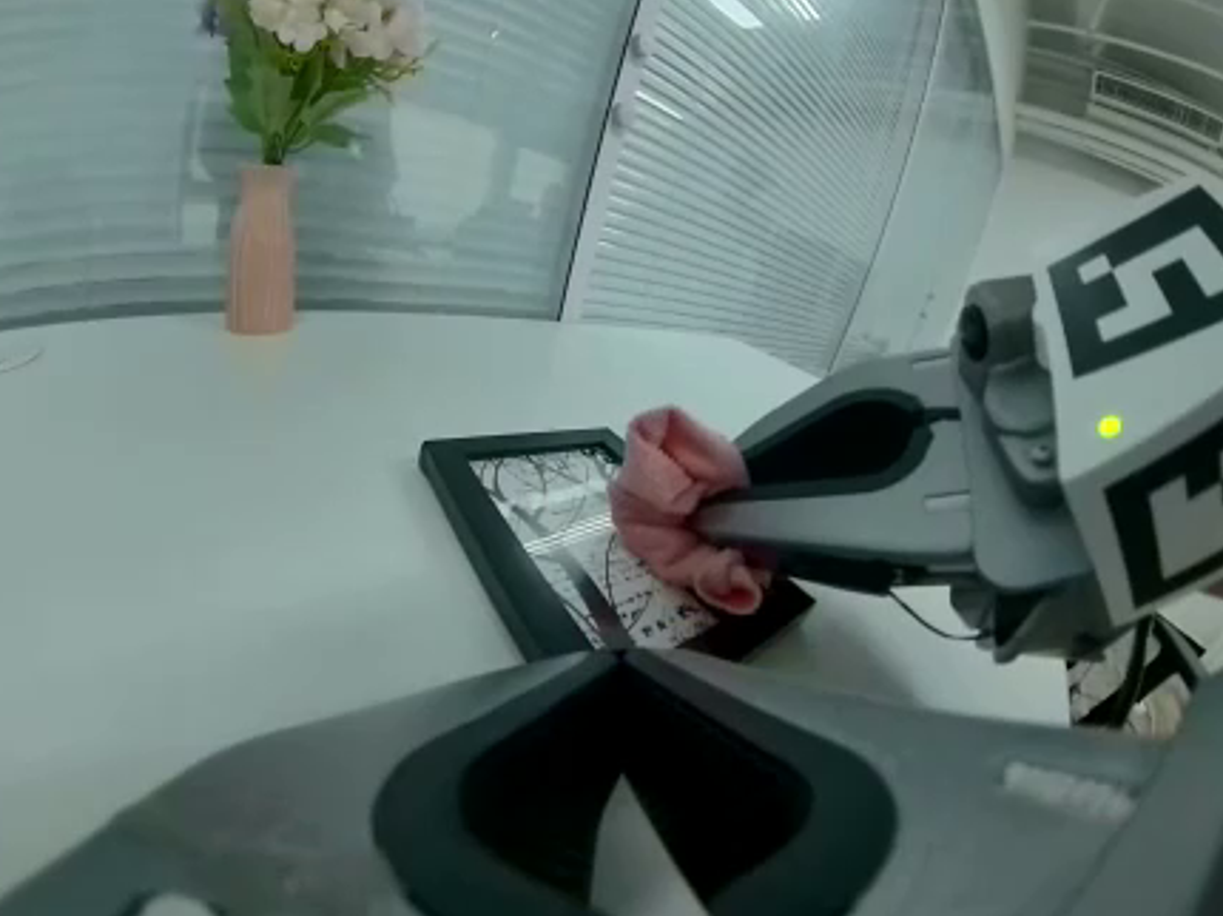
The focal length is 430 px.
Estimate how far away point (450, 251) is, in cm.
44.6
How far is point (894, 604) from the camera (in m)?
0.197
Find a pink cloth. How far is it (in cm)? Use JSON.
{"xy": [681, 465], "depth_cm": 15.5}
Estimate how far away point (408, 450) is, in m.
0.209
